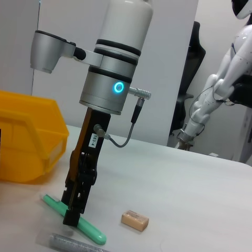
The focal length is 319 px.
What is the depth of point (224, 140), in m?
2.476
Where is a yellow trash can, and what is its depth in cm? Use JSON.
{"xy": [21, 141], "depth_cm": 48.9}
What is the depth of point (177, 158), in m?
0.737
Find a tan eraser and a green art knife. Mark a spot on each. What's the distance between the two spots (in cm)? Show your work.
Tan eraser: pixel (134, 220), depth ≈ 43.4 cm
Green art knife: pixel (92, 231), depth ≈ 40.2 cm
Offset in the image plane ≈ 5.9 cm
Depth offset = 43.4 - 40.2 = 3.2 cm
Straight-line distance = √(offset in the image plane² + depth offset²) = √(5.9² + 3.2²) = 6.7 cm
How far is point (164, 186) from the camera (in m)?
0.585
